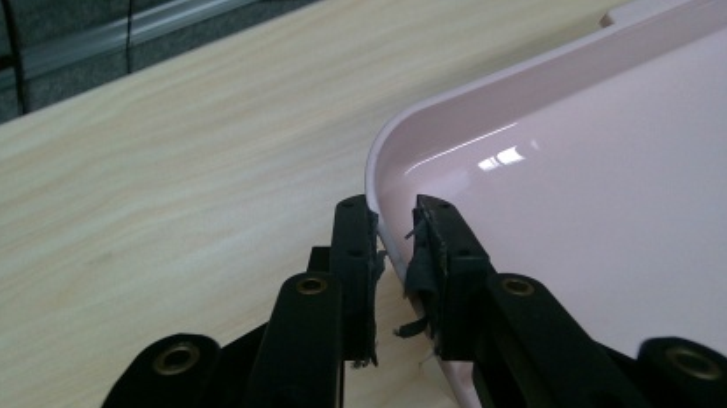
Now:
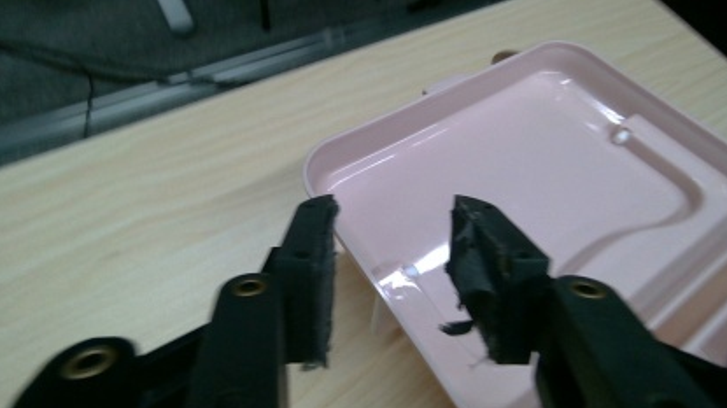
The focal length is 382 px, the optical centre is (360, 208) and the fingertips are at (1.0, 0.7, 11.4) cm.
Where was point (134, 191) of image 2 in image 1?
[130, 171]
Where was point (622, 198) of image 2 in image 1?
out of view
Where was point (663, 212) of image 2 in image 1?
out of view
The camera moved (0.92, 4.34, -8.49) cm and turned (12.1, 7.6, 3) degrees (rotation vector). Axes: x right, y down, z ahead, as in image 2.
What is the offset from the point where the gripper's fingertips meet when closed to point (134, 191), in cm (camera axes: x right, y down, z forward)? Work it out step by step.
Match in image 1: (130, 171)
Lens distortion: small
With the camera's turn undone = (130, 171) rotated by (-12.1, -7.6, -3) degrees = (53, 267)
Disparity in x = 53 - 134 = -81 px
Pixels from centre = 53 - 360 = -307 px
Depth = (focal length · move right - pixels from centre · move ahead) / disparity = (382 · 0.92 - (-307) · (-8.49)) / (-81) = (351.44 - 2606.43) / (-81) = -2254.99 / (-81) = 27.8 cm
Right of the camera ≈ -16.6 cm
Down from the camera ≈ -1.3 cm
From the fingertips = (right, down, depth) - fingertips = (-16.6, -1.3, 27.8) - (1.0, 0.7, 11.4) = (-17.6, -2.0, 16.4) cm
Between the fingers? no
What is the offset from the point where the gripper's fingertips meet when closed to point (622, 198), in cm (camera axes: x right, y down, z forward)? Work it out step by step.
Match in image 1: out of view, so can't triangulate
Estimated depth ≈ 24.8 cm
Right of the camera ≈ 17.2 cm
Down from the camera ≈ -0.7 cm
From the fingertips = (right, down, depth) - fingertips = (17.2, -0.7, 24.8) - (1.0, 0.7, 11.4) = (16.2, -1.4, 13.4) cm
Between the fingers? no
